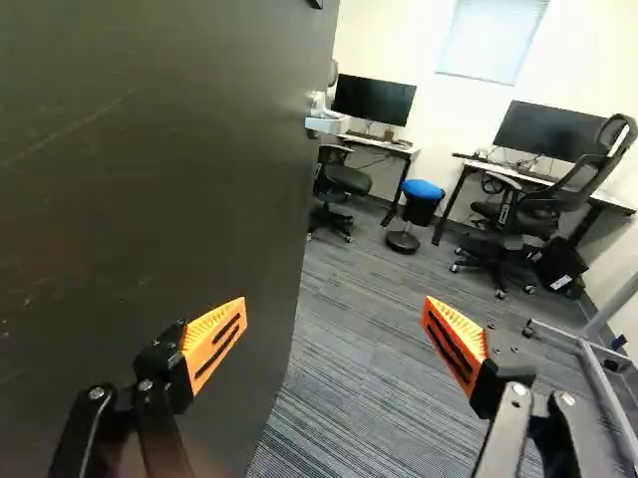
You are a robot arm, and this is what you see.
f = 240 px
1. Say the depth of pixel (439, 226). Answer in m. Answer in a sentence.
It's about 2.54 meters away.
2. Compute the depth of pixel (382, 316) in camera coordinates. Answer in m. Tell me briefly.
Approximately 1.42 meters.
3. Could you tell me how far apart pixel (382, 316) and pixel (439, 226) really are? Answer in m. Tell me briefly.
approx 1.56 meters
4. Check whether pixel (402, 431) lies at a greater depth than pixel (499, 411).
yes
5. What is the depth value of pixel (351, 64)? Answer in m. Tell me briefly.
Approximately 2.58 meters.
